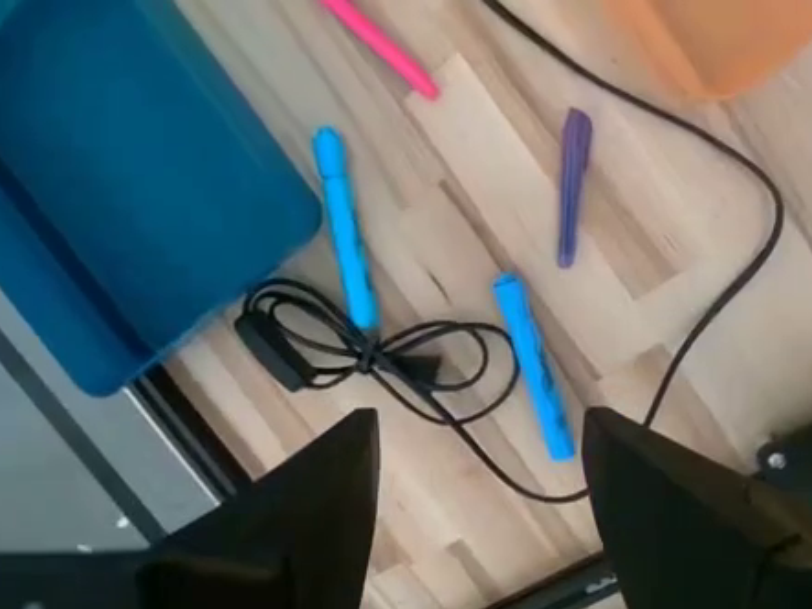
### Swinging the camera right or left: which one points it more away from the blue tray @ column 57, row 112?
Right.

### Treating the image as a 2D array with row 0 at the bottom, is the light blue marker @ column 510, row 290 in a lower-numbered row than the glossy translucent purple marker @ column 580, row 127?
Yes.

